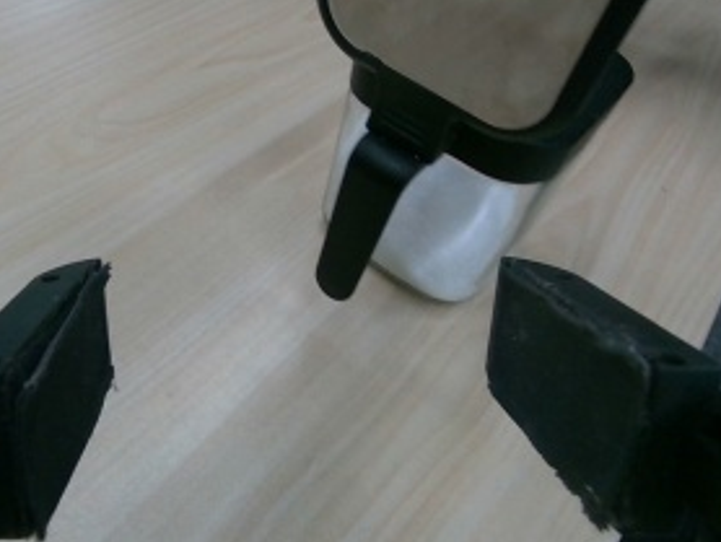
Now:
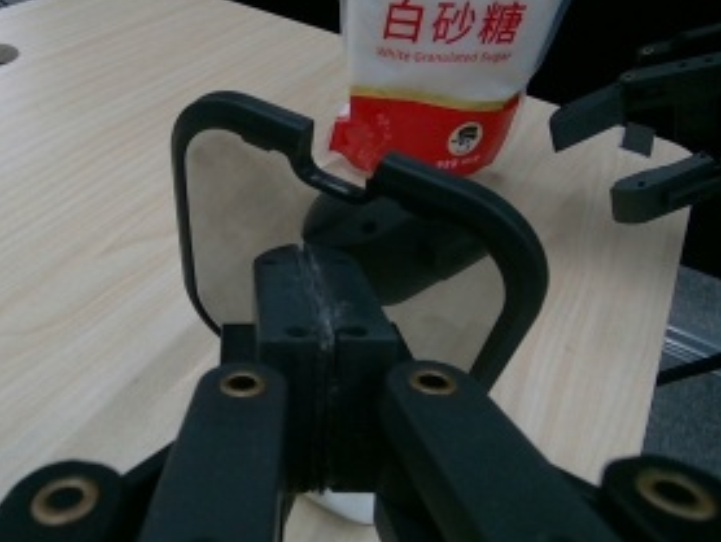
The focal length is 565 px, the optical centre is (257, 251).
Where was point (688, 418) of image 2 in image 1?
out of view
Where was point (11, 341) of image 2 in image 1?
[115, 128]
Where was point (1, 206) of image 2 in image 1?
[100, 20]
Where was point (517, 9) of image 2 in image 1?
out of view
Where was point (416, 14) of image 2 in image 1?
out of view
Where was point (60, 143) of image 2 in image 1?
out of view
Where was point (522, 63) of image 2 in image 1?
out of view
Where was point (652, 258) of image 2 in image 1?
out of view
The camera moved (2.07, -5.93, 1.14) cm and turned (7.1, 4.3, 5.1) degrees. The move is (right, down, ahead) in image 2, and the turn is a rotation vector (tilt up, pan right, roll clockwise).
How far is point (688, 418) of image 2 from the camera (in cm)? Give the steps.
Same point in image 1: out of view, so can't triangulate
Depth by eye: about 91.9 cm
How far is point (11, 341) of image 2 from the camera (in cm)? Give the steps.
Same point in image 1: (115, 128)
Lens distortion: small
Corrected for the turn = (115, 128) rotated by (-7.1, -4.3, -5.1) degrees = (65, 213)
Disparity in y = 213 - 341 = -128 px
Pixels from centre = 213 - 251 = -38 px
Depth = (focal length * move down - pixels from centre * move ahead) / disparity = (565 * (-5.93) - (-38) * 1.14) / (-128) = (-3350.45 - (-43.32)) / (-128) = -3307.13 / (-128) = 25.8 cm
